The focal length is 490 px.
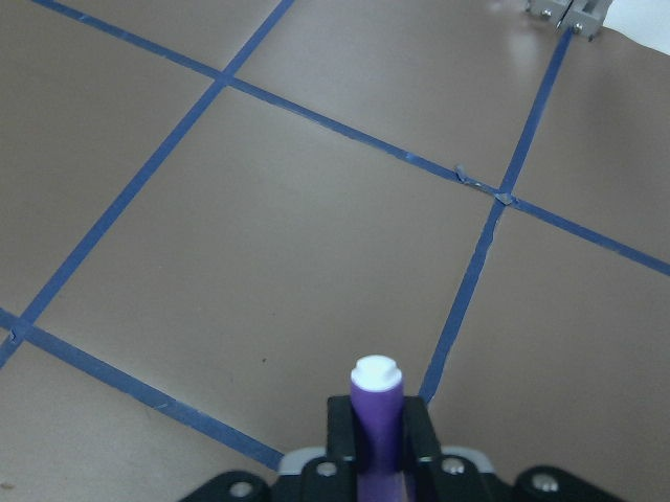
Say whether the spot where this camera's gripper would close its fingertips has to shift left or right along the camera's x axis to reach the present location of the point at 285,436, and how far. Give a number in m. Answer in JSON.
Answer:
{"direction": "left", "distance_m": 0.043}

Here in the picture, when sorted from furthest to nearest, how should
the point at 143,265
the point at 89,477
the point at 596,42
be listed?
the point at 596,42, the point at 143,265, the point at 89,477

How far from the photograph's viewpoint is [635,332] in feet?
1.101

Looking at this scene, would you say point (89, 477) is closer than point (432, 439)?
No

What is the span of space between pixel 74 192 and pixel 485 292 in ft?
0.977

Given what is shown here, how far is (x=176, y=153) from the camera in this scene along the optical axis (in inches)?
14.43

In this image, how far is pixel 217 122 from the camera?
382mm

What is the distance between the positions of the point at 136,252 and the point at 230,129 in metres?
0.122

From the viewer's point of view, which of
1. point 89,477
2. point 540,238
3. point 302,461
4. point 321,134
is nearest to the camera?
point 302,461

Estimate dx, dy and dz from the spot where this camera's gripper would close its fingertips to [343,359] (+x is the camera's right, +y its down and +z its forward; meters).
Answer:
(-0.009, 0.010, 0.149)

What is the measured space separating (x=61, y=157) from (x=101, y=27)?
137 mm

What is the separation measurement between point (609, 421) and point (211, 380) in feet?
0.823

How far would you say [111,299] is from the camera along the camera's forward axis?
0.313 meters

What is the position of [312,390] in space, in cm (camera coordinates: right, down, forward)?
(-1.6, 8.5, 29.9)

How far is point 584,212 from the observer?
1.232 ft

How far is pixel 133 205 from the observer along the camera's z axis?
34.4cm

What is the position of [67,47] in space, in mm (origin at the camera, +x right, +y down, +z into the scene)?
(-225, -171, 402)

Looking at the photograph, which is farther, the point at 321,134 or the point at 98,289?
the point at 321,134

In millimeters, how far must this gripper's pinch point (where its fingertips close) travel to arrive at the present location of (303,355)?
152

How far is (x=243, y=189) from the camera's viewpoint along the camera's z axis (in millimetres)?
358

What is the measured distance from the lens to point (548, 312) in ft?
1.103

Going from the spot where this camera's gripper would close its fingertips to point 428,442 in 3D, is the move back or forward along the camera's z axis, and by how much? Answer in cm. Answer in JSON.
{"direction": "back", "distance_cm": 3.8}

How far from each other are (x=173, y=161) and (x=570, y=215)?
30.4 centimetres

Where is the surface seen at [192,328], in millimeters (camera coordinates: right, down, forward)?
(-93, 48, 309)

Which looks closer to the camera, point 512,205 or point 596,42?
point 512,205

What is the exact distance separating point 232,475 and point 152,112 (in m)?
0.338

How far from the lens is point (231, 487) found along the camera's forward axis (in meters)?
0.105
